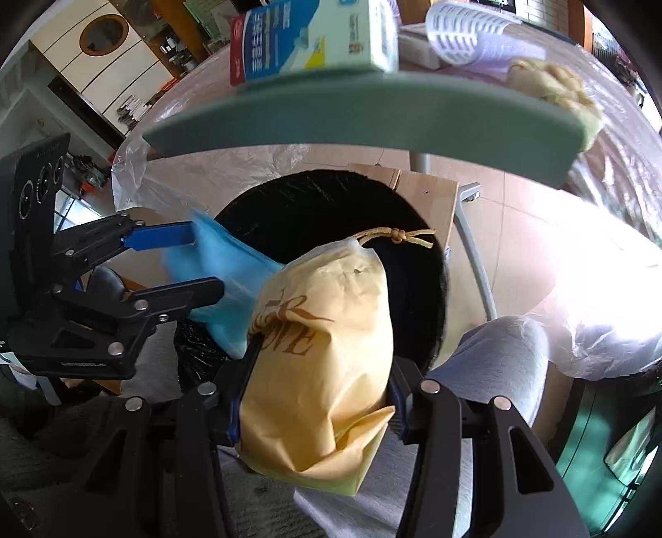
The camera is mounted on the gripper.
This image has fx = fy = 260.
Question: Let me know the depth of the spot at (327, 231). (in centimetres)
Answer: approx. 26.6 cm

Question: Let me know the depth of the blue plastic bag seen at (219, 265). (in centimetres)
Answer: approx. 17.8 cm

Question: Let me know the depth of the yellow paper bag seen at (323, 372). (in centimetres)
Answer: approx. 7.5 cm

Question: Let me know the depth of the spot at (327, 287). (in centimetres)
Answer: approx. 9.2 cm

Question: Let me know the depth of the green foam edge strip seen at (372, 111). (in centimetres)
Answer: approx. 8.3 cm

Question: Let me know the depth of the black-lined trash bin seen at (289, 198). (in centimetres)
Answer: approx. 24.4 cm

Question: Estimate, in the real 3D scene, the distance from the green foam edge strip seen at (372, 111) to the blue plastic bag seen at (219, 265). (in centimetres)
Answer: approx. 14.5 cm

